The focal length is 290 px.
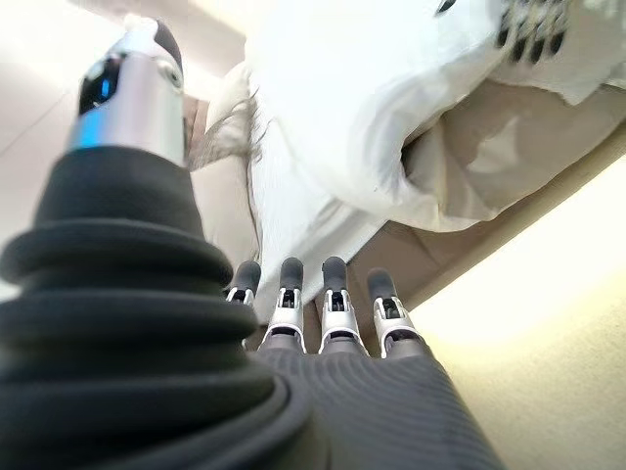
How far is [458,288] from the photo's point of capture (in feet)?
2.119

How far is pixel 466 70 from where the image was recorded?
0.369m

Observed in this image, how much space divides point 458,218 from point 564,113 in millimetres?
194

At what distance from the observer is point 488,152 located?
0.440 m

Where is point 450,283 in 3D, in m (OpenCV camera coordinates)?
(0.367, 0.100, 0.658)

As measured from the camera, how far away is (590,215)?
496 millimetres

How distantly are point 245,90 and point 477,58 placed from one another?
1.204 m

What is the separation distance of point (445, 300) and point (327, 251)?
0.977 ft

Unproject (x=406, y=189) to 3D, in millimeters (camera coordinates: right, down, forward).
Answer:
(182, -76, 449)

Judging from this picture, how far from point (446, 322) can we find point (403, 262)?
169 millimetres

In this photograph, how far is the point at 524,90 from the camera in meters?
0.396

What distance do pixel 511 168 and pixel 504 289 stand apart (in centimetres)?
26.3

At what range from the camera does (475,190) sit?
47.4 cm

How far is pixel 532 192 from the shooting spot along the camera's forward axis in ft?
1.548

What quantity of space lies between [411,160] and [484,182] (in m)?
0.132

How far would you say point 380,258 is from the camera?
689 millimetres

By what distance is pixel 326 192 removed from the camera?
2.197ft

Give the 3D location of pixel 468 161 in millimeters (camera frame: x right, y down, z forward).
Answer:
(279, -121, 452)
